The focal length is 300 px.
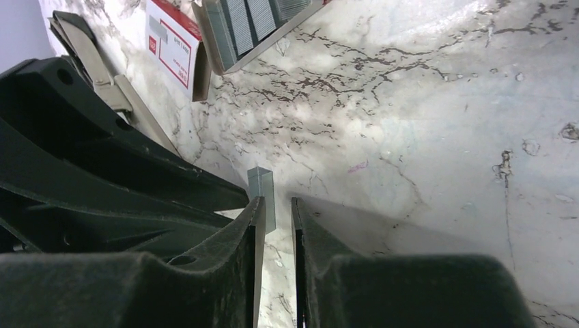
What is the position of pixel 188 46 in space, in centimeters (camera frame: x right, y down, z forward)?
(-5.9, -6.9, 16.9)

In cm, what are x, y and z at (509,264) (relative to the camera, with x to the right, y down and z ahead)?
(6.7, 3.0, 9.0)

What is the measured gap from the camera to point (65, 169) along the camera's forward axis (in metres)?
0.119

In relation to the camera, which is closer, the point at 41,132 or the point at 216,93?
the point at 41,132

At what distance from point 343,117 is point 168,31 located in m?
0.132

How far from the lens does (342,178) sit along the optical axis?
0.420 ft

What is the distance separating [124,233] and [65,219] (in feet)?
0.081

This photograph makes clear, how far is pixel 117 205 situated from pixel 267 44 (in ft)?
0.317

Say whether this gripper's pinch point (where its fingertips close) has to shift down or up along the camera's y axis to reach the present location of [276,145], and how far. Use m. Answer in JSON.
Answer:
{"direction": "up", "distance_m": 0.029}

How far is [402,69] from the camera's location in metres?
0.098

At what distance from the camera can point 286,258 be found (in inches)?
6.81

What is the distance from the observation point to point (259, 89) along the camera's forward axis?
0.152m

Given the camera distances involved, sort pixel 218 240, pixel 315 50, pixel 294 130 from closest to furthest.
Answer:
pixel 218 240 < pixel 315 50 < pixel 294 130

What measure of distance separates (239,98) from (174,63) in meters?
0.058

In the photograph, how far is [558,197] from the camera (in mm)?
77

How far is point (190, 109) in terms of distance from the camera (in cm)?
21.1

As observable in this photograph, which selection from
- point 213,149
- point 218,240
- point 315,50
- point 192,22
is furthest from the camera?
point 213,149

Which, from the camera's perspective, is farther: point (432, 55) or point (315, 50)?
point (315, 50)

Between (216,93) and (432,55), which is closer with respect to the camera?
(432,55)

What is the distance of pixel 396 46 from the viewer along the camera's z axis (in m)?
0.097

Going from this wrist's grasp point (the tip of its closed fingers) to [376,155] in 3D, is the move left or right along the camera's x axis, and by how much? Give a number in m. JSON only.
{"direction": "right", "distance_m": 0.038}

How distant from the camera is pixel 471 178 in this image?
3.59 inches

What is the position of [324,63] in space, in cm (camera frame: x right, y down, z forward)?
(1.3, -4.1, 11.9)

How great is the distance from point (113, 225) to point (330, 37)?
12.7 cm

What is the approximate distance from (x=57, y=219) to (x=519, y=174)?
0.175 m

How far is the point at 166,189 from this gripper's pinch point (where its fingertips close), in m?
0.070

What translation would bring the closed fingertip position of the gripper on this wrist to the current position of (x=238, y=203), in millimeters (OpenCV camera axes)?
(-27, 4, 32)
